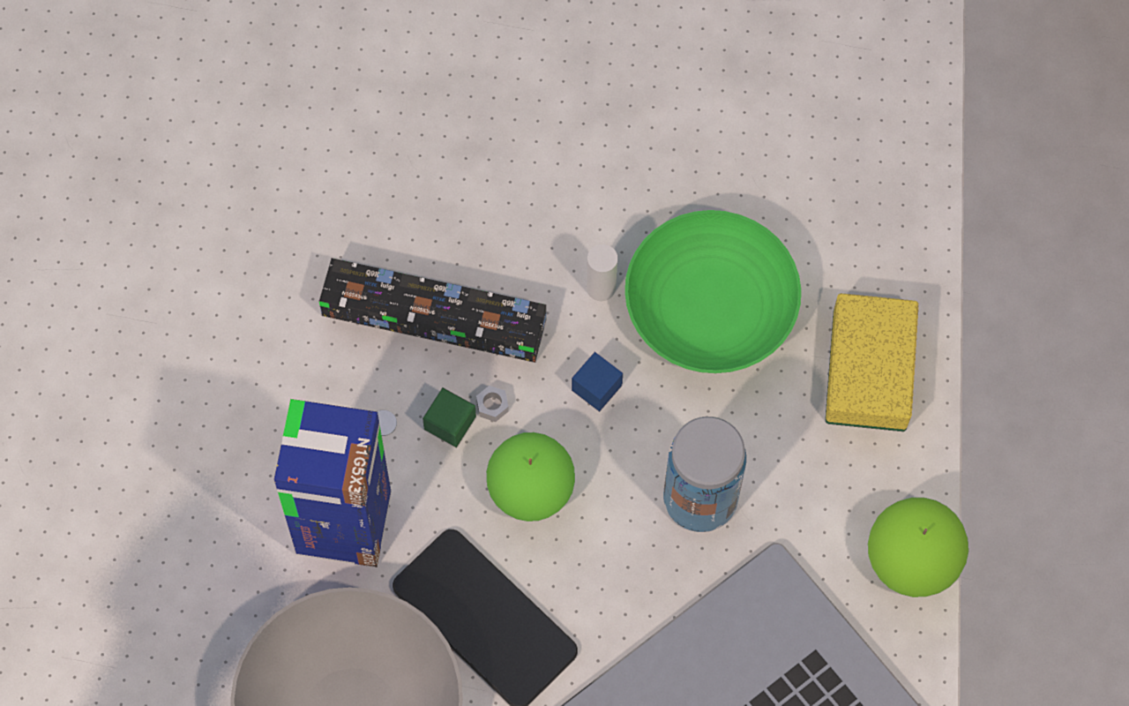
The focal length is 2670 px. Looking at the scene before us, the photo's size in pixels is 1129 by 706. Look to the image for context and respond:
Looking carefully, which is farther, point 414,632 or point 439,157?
point 439,157

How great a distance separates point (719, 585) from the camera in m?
2.258

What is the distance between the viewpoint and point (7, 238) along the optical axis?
238.2 centimetres

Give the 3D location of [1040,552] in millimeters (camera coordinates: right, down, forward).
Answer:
(529, 221, 2965)

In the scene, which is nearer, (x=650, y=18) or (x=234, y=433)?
(x=234, y=433)

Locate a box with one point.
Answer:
[333, 482]

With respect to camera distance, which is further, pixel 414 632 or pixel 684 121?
pixel 684 121

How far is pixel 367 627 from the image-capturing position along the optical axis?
7.321 feet

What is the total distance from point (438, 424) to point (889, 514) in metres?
0.390

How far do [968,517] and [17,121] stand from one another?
1.168 m

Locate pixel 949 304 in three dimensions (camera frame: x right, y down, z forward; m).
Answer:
(0.341, -0.043, 2.365)

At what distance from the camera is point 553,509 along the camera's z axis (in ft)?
7.381

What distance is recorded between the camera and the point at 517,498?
2236 millimetres

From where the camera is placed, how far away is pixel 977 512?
298.1 cm

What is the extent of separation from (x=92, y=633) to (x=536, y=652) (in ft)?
1.233

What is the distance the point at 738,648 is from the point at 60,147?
0.763 m

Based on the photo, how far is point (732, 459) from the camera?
85.66 inches

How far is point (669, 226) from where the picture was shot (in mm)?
2354

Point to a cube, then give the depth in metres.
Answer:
[597, 381], 2.303 metres
